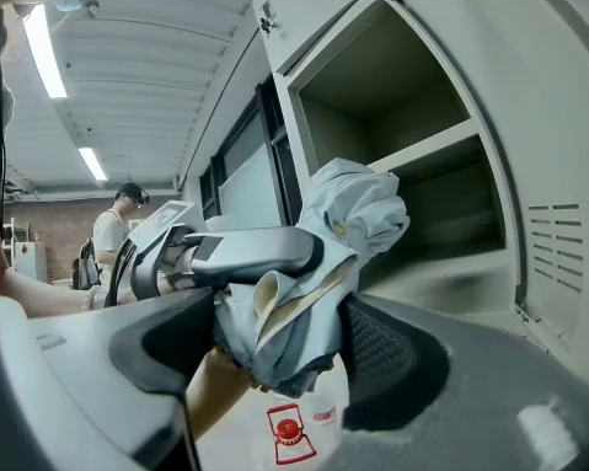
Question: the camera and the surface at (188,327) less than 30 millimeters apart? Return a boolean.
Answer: False

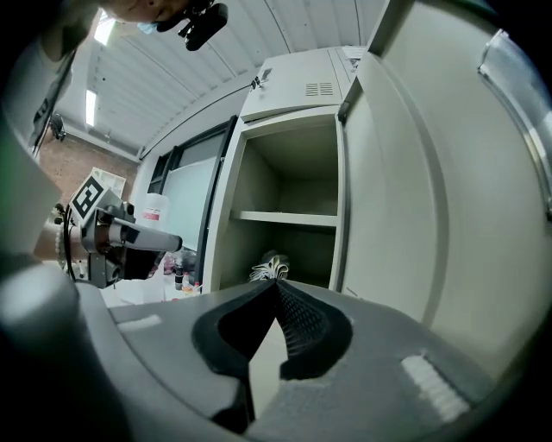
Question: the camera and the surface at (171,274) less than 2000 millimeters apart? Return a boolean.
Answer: True

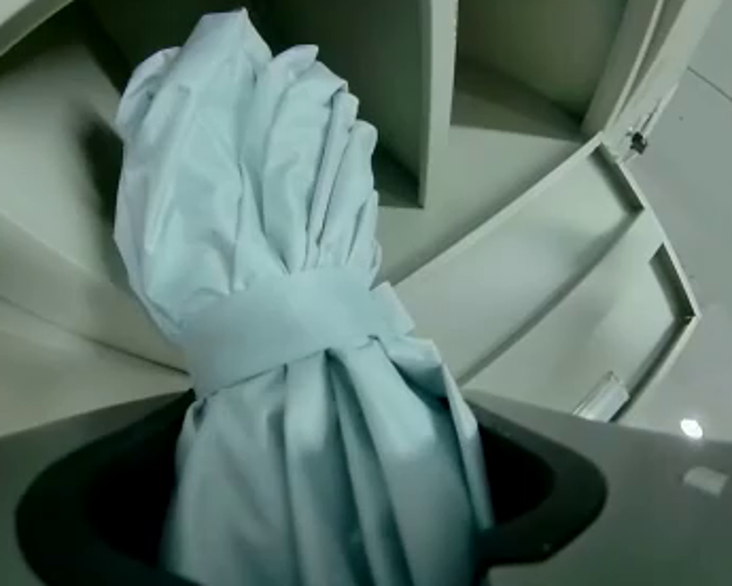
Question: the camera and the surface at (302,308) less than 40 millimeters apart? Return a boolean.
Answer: False

